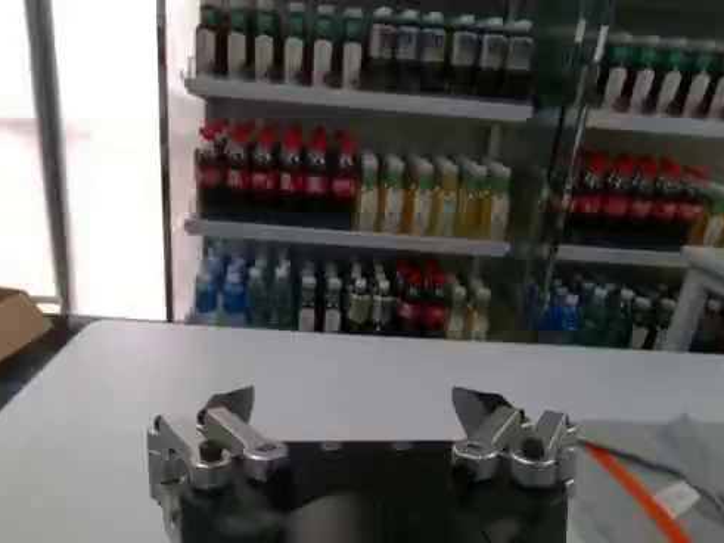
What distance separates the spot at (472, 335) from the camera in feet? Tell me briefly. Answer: The spot at (472, 335) appears at a camera distance of 4.8 ft.
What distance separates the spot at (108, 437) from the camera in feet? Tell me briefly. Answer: The spot at (108, 437) appears at a camera distance of 1.2 ft.
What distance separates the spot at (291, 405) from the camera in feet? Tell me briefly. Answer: The spot at (291, 405) appears at a camera distance of 1.5 ft.
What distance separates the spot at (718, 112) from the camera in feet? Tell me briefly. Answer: The spot at (718, 112) appears at a camera distance of 4.5 ft.
